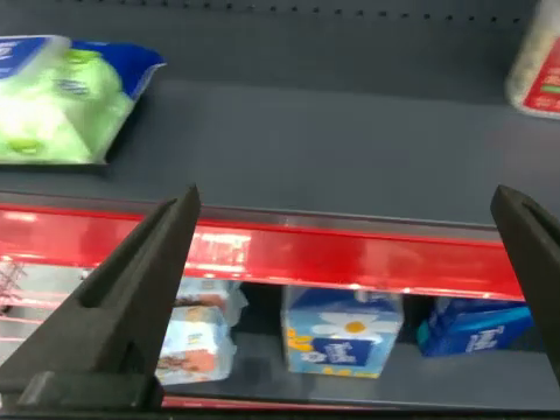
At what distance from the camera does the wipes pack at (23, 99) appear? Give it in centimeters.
Somewhere near 24.3 cm.
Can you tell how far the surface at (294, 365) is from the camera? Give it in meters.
About 0.571 m from the camera.
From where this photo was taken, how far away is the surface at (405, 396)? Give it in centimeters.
56.8 cm, roughly.
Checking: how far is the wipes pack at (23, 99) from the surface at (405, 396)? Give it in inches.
Roughly 23.1 in.
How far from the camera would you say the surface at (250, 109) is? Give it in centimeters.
32.1 cm or so.
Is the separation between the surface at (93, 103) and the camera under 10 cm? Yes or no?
No
